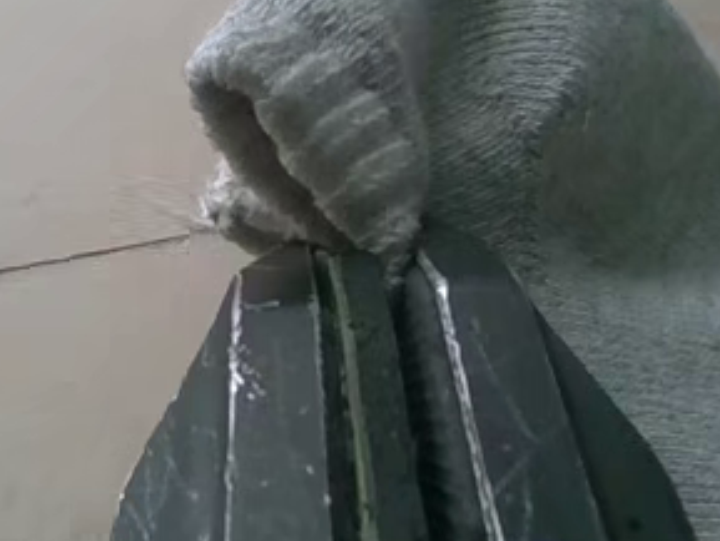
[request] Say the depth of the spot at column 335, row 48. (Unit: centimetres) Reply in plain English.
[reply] The range from the camera to the spot at column 335, row 48 is 8.4 centimetres.
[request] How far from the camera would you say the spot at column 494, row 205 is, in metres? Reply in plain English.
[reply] The range from the camera to the spot at column 494, row 205 is 0.102 metres.
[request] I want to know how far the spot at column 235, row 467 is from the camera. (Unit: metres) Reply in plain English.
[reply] The camera sees the spot at column 235, row 467 at a depth of 0.063 metres.
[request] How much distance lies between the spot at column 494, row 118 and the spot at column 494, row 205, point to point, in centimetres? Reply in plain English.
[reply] The real-world distance between the spot at column 494, row 118 and the spot at column 494, row 205 is approximately 0.9 centimetres.
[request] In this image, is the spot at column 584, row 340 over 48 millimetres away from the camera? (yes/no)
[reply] yes
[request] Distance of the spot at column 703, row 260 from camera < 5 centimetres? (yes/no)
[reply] no
